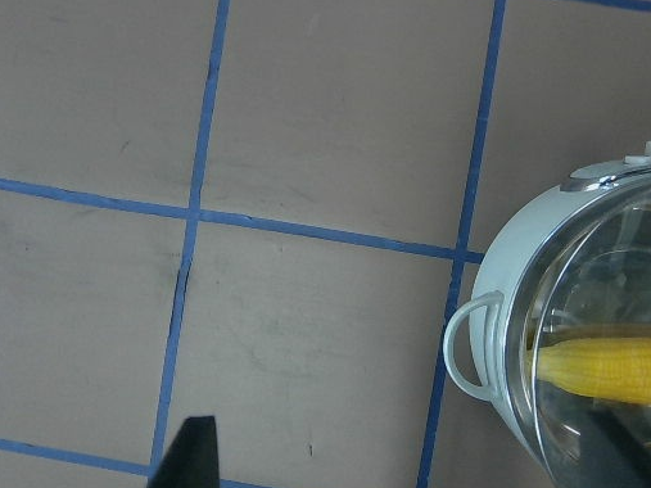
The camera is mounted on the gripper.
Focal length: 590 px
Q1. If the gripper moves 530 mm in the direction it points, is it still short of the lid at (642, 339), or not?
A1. no

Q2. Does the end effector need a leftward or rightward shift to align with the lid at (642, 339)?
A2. right

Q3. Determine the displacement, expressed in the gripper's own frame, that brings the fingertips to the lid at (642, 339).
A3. 210 mm right; 68 mm down; 281 mm forward

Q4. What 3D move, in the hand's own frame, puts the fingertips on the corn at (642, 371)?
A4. 201 mm right; 85 mm down; 260 mm forward

